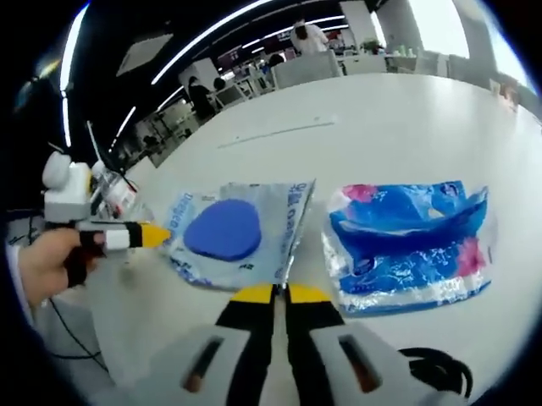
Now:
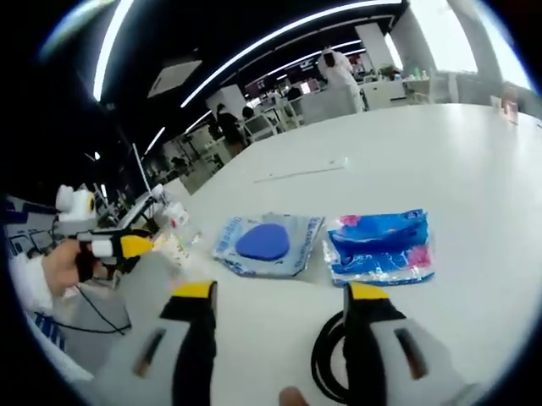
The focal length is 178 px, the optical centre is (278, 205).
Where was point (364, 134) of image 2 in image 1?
[353, 92]
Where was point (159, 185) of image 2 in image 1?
[99, 163]
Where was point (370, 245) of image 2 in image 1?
[406, 240]
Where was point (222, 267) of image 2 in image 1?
[167, 269]
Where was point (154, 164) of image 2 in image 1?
[127, 145]
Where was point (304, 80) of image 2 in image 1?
[280, 51]
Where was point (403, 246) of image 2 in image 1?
[449, 240]
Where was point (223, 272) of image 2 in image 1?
[169, 278]
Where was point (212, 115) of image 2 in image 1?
[184, 90]
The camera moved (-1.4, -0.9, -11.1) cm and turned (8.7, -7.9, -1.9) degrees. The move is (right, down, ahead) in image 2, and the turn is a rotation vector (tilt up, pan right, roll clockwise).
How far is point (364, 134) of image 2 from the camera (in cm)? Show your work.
In image 1: (353, 92)
Lens distortion: too large to triangulate
Depth by eye ≈ 51.6 cm
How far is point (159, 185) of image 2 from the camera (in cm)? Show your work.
In image 1: (99, 163)
Lens distortion: too large to triangulate
Depth by eye ≈ 36.4 cm
